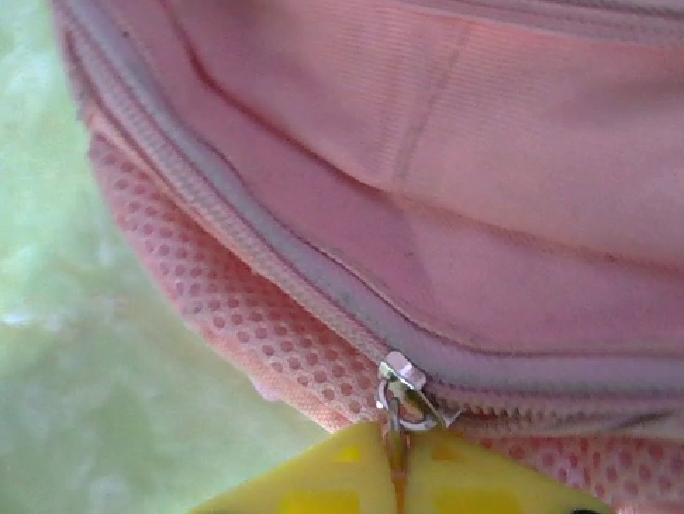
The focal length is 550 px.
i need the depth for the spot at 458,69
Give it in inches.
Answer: 5 in
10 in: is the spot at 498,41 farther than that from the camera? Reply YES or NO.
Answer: NO
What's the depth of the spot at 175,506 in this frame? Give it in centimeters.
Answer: 19 cm
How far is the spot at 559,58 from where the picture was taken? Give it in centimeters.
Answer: 12 cm
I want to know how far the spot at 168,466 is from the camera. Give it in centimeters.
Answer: 19 cm
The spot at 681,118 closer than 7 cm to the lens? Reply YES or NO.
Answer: NO
